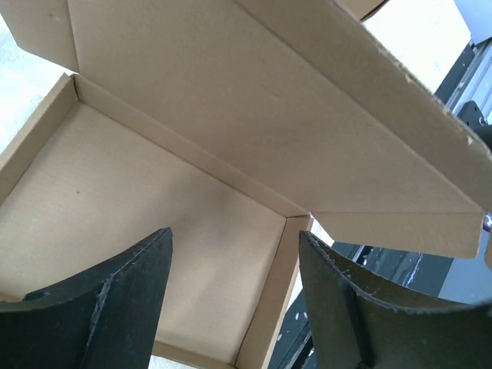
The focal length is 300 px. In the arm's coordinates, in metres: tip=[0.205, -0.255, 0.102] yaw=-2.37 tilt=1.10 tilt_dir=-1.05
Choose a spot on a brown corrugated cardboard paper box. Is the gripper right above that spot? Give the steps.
Brown corrugated cardboard paper box: at (217, 121)
Where the gripper would land: (185, 240)
Offset right in the image ≈ -0.010 m (measured in the arm's xy plane; from this camera angle, the point appears right of the landing spot)
Offset up in the image ≈ 0.059 m
Image right, in the arm's axes = (cos(yaw), sin(yaw)) = (cos(-2.37), sin(-2.37)) = (-0.717, -0.697)
Image up, in the arm's axes = (-sin(yaw), cos(yaw)) = (0.697, -0.717)
Move = offset right × image right + offset up × image up = -0.010 × (-0.717, -0.697) + 0.059 × (0.697, -0.717) = (0.048, -0.035) m
New position = tip + move = (0.205, -0.255) + (0.048, -0.035) = (0.253, -0.290) m
Length of the move = √(0.048² + (-0.035)²) = 0.059 m
Lined up (within 0.02 m)? 0.059 ≥ 0.02, so no
